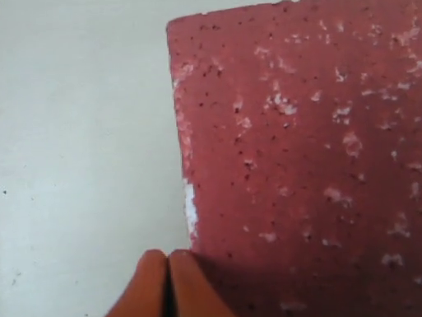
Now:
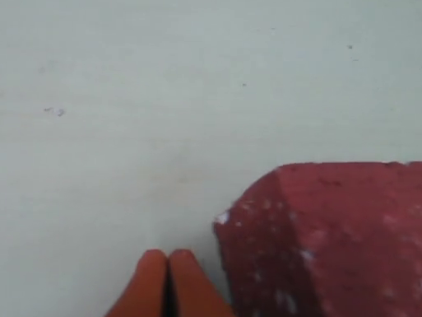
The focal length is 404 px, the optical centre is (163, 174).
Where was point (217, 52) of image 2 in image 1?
out of view
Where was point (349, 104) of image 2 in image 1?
out of view
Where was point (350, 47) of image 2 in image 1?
out of view
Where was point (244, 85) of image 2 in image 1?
out of view
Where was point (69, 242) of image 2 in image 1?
[154, 37]
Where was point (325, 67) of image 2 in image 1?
out of view
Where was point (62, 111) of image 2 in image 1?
out of view
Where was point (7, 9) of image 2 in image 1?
out of view
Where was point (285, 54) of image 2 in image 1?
out of view
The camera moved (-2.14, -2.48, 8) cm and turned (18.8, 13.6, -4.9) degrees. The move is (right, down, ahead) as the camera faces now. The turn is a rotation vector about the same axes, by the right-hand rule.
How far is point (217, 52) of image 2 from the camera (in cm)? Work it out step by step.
In image 1: out of view, so can't triangulate
Depth by eye ≈ 18.5 cm
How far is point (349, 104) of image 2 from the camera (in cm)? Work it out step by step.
In image 1: out of view, so can't triangulate
Depth by eye ≈ 19.5 cm
